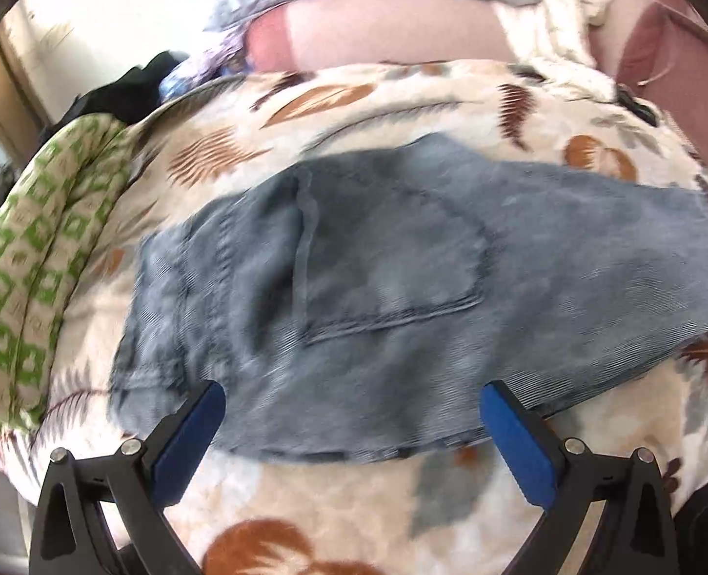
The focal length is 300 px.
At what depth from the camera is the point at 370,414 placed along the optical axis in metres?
0.13

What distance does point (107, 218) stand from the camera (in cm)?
31.6

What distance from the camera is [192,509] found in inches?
5.05

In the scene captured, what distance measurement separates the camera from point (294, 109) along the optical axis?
37.9 cm

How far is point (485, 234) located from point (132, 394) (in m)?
0.25

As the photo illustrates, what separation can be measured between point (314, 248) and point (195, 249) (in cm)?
8.0

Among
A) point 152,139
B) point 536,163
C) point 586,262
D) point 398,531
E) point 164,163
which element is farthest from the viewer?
point 152,139

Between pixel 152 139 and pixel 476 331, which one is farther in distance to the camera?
pixel 152 139

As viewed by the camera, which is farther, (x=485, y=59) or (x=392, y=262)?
(x=485, y=59)

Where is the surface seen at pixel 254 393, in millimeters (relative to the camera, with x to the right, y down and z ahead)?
(-49, 52, 136)

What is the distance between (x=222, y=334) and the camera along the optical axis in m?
0.14

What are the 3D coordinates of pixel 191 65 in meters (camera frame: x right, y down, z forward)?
(-0.342, -0.477, 0.432)

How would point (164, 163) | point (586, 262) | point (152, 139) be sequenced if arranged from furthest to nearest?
point (152, 139) > point (164, 163) > point (586, 262)

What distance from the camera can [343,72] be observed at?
439 mm

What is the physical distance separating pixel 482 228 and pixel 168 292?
0.686 ft

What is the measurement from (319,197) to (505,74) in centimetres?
49.7

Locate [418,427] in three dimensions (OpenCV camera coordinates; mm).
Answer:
(31, 66, 129)

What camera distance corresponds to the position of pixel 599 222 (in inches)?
7.33

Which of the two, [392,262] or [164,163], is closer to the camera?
[392,262]

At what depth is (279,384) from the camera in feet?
0.45

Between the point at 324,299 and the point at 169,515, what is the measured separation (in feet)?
0.60

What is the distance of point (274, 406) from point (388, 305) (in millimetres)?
77

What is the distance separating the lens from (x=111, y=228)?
30.1cm
